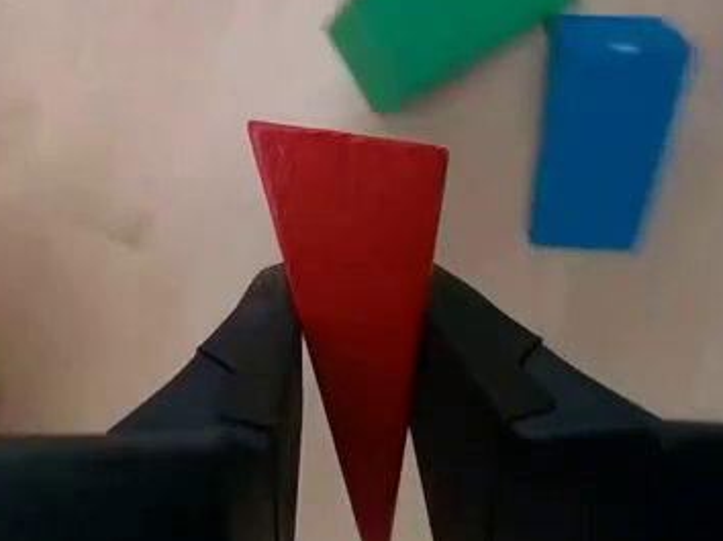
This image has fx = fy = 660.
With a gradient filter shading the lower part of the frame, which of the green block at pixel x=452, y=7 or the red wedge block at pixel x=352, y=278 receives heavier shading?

The red wedge block

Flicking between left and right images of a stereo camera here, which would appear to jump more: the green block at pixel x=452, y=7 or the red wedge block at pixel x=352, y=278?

The red wedge block

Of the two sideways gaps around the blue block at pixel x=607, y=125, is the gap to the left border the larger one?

Yes

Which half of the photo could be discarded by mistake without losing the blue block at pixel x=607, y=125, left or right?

Left

